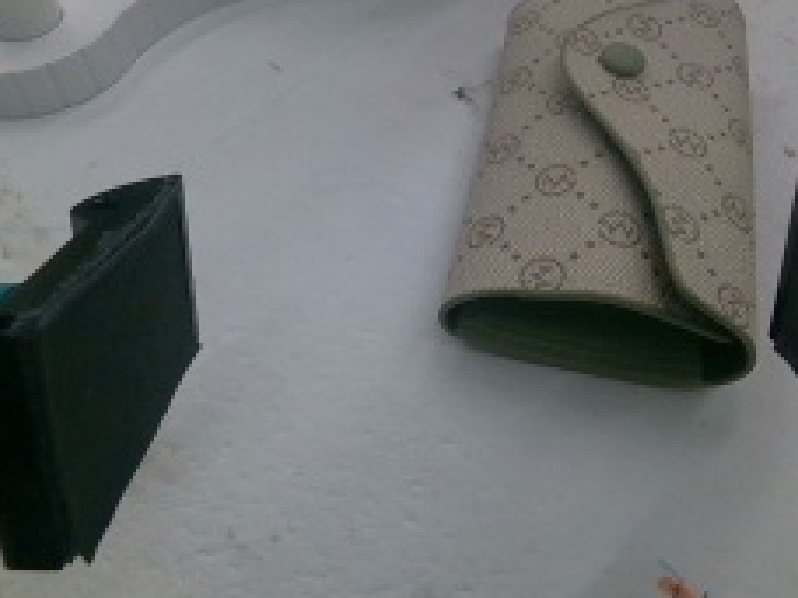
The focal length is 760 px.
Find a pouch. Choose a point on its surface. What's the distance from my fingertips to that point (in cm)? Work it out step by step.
Where the fingertips would meet: pixel (481, 260), depth ~ 11.4 cm
Pouch: pixel (621, 194), depth ~ 15.5 cm
Forward = object depth - fingertip depth = 15.5 - 11.4 = 4.1 cm
Right of the fingertips ~ 3.2 cm
Down from the fingertips ~ -1.1 cm
Total distance = sqrt(forward**2 + right**2 + down**2) = sqrt(4.1**2 + 3.2**2 + (-1.1)**2) = 5.3 cm
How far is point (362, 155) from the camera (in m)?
0.204
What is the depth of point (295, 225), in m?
0.188
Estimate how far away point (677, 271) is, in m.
0.139
